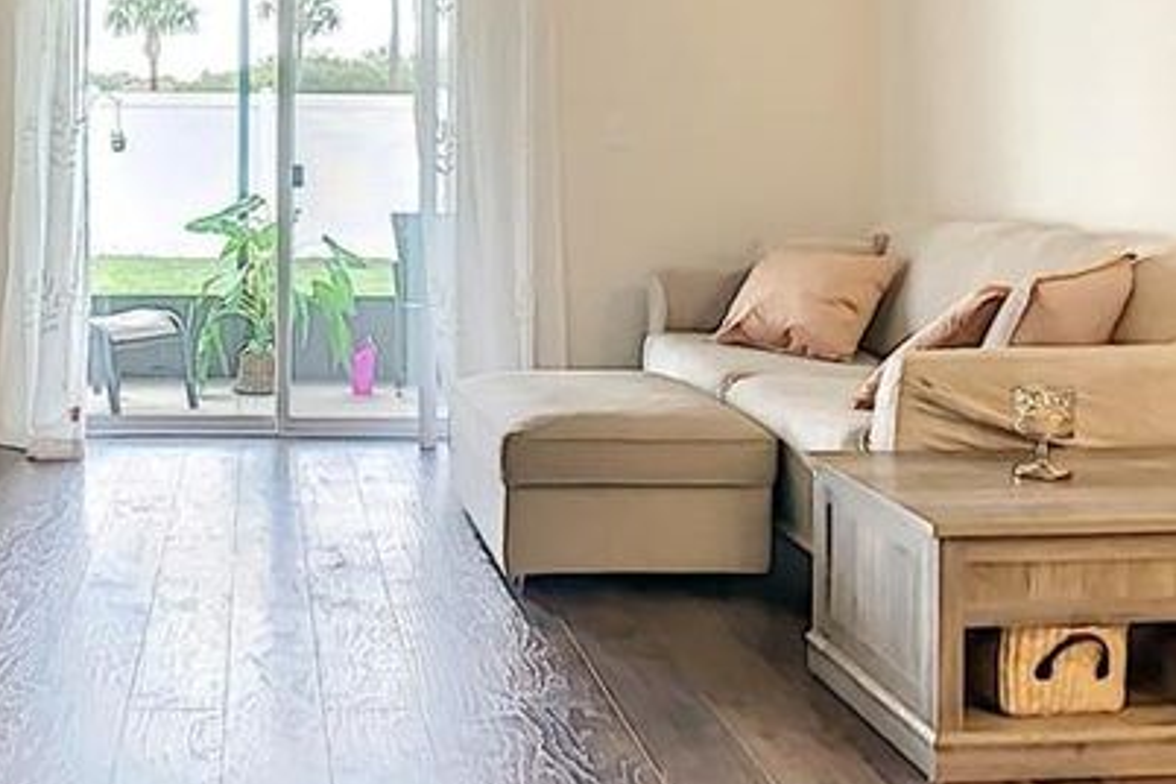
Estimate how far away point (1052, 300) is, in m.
3.71
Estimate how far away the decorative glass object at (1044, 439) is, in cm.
326.2
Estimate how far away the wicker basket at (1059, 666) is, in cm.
291.4
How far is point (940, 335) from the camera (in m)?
3.94
